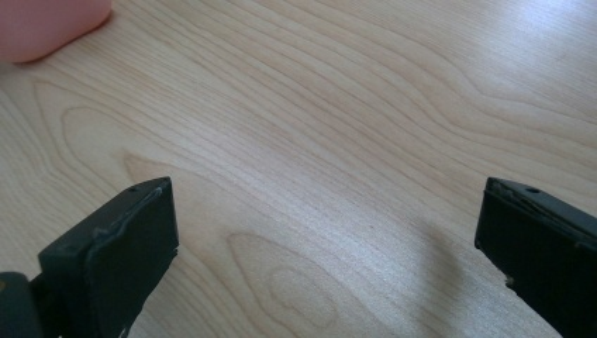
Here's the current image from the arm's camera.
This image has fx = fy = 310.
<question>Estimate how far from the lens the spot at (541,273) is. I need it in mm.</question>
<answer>68 millimetres.</answer>
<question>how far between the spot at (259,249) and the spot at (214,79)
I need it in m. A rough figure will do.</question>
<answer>0.08 metres.</answer>
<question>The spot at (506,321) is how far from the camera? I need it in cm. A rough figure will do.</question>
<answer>10 centimetres.</answer>
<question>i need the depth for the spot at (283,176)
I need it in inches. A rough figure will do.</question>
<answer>5 inches.</answer>
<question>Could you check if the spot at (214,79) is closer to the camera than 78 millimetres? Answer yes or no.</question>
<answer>No.</answer>
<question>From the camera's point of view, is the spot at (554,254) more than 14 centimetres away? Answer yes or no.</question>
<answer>No.</answer>
